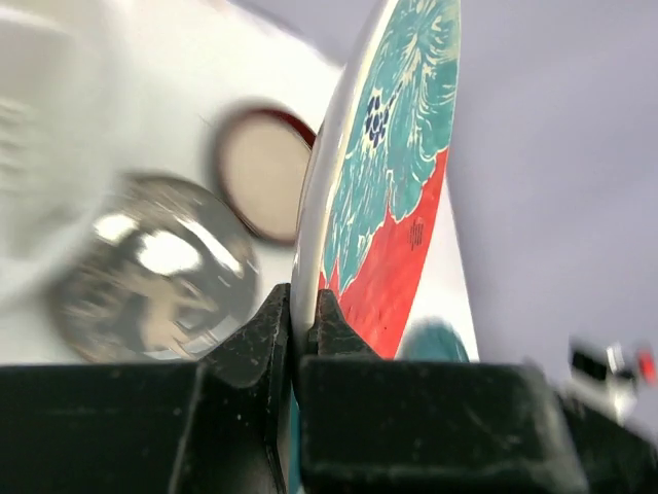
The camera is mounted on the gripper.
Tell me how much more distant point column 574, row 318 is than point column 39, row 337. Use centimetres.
43.1 centimetres.

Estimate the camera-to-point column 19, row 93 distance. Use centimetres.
35.0 centimetres.

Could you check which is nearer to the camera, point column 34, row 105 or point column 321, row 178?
Point column 321, row 178.

